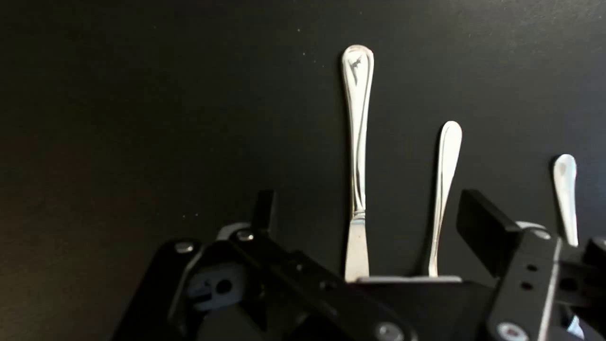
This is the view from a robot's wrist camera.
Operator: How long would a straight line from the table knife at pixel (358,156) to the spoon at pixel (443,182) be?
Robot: They're about 2.7 inches apart.
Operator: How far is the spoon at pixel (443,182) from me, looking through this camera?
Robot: Somewhere near 9.9 inches.
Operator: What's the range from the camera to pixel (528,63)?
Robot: Close to 10.6 inches.
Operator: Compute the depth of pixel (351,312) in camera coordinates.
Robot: 2.9 inches.
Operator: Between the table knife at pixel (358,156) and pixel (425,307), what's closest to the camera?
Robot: Pixel (425,307) is nearer.
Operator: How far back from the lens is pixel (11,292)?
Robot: It's 7.7 inches away.
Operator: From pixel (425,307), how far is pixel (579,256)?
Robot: I'd say 2.5 inches.
